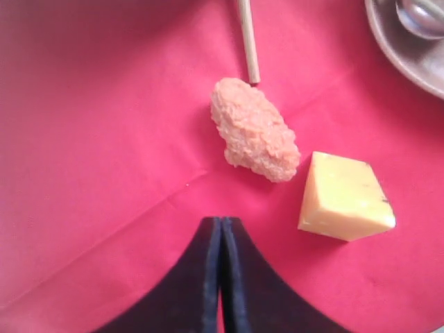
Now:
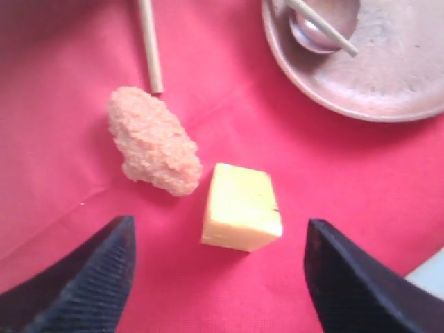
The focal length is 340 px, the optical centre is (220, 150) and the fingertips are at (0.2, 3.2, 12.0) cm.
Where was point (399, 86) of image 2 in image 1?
out of view
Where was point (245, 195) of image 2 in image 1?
[350, 185]
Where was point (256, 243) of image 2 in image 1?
[361, 233]
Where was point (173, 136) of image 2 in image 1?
[272, 124]
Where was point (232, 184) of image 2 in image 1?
[336, 173]
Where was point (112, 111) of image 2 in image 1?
[216, 101]
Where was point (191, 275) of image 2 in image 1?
[287, 259]
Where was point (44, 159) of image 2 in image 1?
[153, 143]
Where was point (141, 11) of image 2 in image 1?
[240, 5]
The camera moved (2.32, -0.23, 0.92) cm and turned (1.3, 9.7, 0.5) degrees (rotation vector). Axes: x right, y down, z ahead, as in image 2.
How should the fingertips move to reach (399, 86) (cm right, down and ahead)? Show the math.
Same point in image 1: out of view, so can't triangulate
Depth ≈ 20.1 cm
Right of the camera ≈ 10.4 cm
Down from the camera ≈ -3.8 cm
Offset = (right, down, depth) − fingertips = (10.4, -3.8, 20.1) − (0.2, 3.2, 12.0) = (10.2, -7.0, 8.1) cm
If I closed now, would that point be between the fingertips? no
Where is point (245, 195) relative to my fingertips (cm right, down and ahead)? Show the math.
Same point in image 1: (350, 185)
Lens distortion: small
Corrected for the turn = (350, 185) rotated by (-1.3, -9.7, -0.5) degrees = (288, 190)
Parallax in x = 288 − 245 = 43 px
Pixels from centre = 288 − 220 = 68 px
Depth = (focal length × move right − pixels from centre × move ahead) / parallax = (340 × 2.32 − 68 × 0.92) / 43 = (788.8 − 62.56) / 43 = 726.24 / 43 = 16.9 cm
Right of the camera = (x − centre x) × depth / focal length = (245 − 220) × 16.9 / 340 = 1.2 cm
Down from the camera = (y − centre y) × depth / focal length = (195 − 150) × 16.9 / 340 = 2.2 cm
Offset = (right, down, depth) − fingertips = (1.2, 2.2, 16.9) − (0.2, 3.2, 12.0) = (1.0, -1.0, 4.9) cm
If I closed now, would that point be between the fingertips? no
